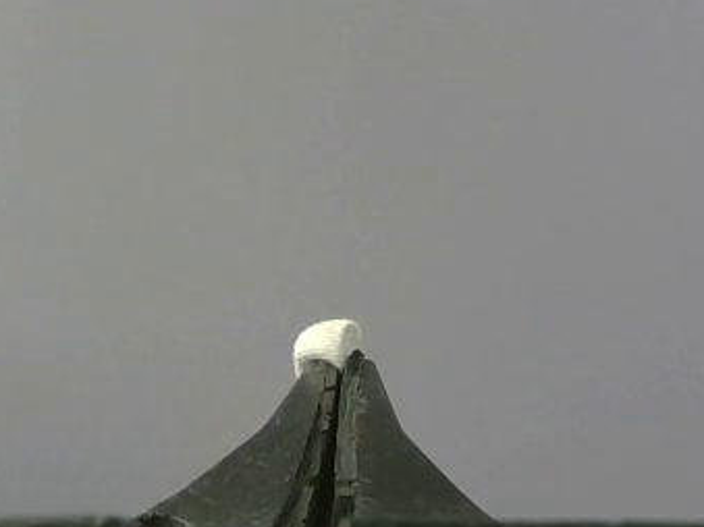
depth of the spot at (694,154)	73.1 centimetres.
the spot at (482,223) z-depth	77.9 centimetres.
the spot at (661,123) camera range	73.0 centimetres.
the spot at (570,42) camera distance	72.7 centimetres.
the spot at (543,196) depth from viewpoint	76.3 centimetres.
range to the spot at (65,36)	80.4 centimetres.
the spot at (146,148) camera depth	81.8 centimetres.
